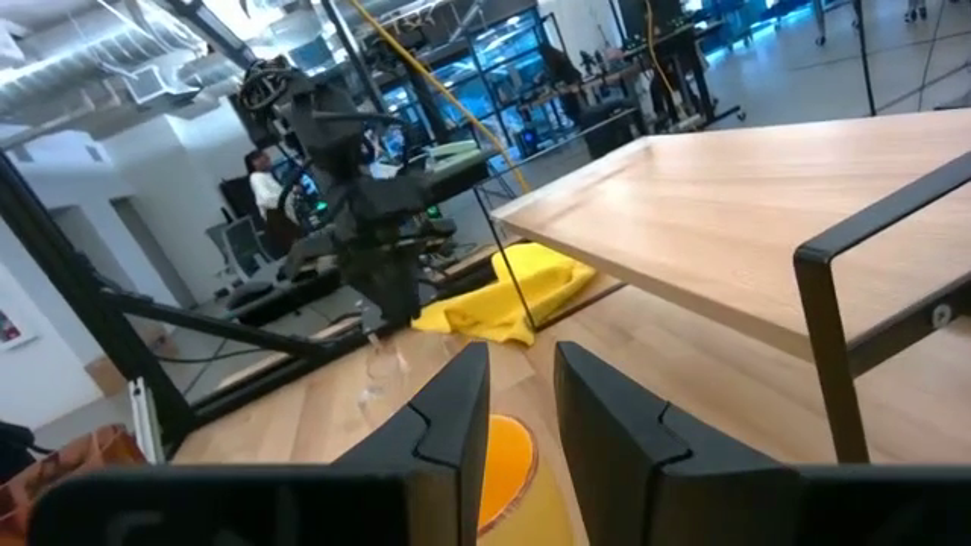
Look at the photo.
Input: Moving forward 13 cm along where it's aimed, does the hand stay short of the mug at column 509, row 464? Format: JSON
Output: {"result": false}
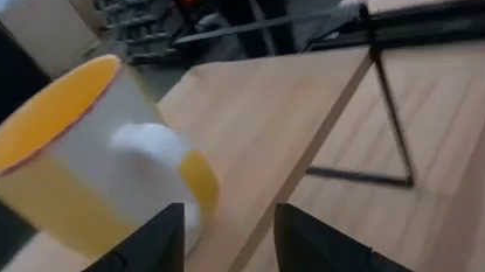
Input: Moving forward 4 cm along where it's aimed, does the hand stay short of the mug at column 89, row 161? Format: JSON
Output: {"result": true}
